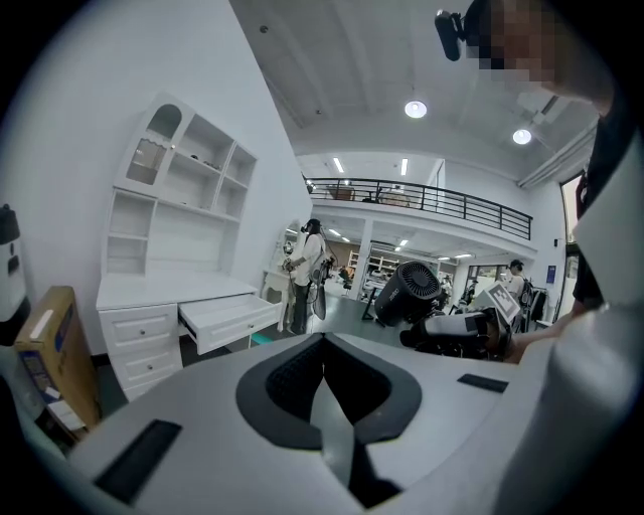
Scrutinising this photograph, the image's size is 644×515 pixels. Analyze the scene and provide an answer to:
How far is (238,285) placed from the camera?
1.132m

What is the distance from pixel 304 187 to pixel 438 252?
18.690 ft

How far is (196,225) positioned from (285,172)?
1.439m

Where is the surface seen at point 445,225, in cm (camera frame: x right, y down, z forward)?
(346.3, -90.3, 351.6)

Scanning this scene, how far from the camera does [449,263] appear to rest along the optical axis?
534.3 centimetres

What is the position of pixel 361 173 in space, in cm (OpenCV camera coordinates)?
(163.7, -344.1, 559.8)

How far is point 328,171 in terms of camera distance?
5857 mm

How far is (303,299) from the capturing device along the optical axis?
6.100 ft

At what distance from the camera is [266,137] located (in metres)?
1.503

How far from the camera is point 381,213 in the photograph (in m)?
4.172

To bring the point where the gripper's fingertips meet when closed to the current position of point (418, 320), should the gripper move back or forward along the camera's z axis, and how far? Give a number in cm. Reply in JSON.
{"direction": "forward", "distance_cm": 7.7}

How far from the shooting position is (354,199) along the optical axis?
4.816m

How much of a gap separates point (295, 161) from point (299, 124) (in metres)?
4.179

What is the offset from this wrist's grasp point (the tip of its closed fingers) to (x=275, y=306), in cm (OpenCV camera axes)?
(-31.9, 27.3, 86.4)

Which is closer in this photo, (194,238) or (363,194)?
(194,238)

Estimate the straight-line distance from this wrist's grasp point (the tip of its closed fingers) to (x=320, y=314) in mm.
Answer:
1894

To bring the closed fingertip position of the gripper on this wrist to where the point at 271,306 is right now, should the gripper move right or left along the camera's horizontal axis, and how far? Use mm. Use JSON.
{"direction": "left", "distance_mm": 337}

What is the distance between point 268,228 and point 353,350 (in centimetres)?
207.3

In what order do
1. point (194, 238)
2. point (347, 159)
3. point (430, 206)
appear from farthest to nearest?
1. point (347, 159)
2. point (430, 206)
3. point (194, 238)

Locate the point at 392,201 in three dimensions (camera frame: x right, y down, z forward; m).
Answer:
(2.188, -1.729, 4.243)

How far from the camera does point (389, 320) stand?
0.234 metres

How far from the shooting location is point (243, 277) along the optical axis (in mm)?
1716

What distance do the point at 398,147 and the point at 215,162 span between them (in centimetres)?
503.6

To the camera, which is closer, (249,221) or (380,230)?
(249,221)

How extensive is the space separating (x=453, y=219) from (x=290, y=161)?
4344 millimetres

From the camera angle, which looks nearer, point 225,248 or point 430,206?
point 225,248

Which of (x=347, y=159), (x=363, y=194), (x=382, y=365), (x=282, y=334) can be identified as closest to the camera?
(x=382, y=365)
